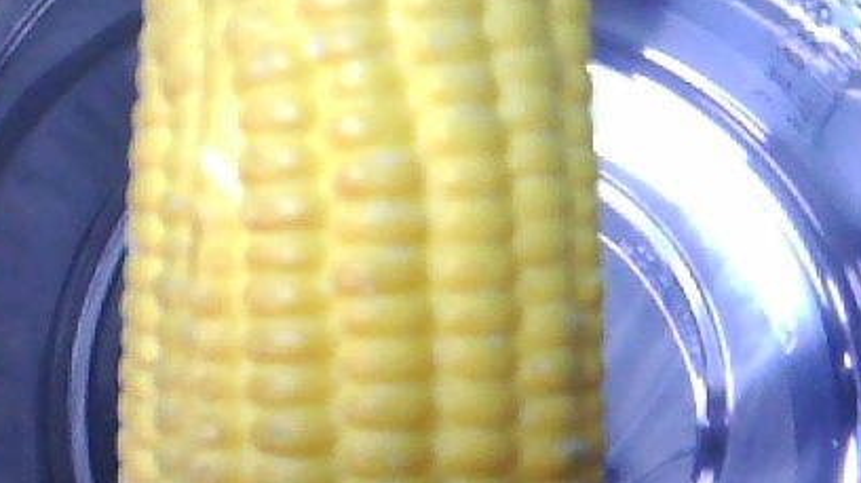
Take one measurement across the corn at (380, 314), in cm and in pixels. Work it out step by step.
Actual size: about 4.1 cm
Endpoints: (125, 314), (598, 314)
Apparent size = 598 - 125 = 473 px
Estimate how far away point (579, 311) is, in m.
0.088
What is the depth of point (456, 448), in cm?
8.1
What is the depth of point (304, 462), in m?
0.080
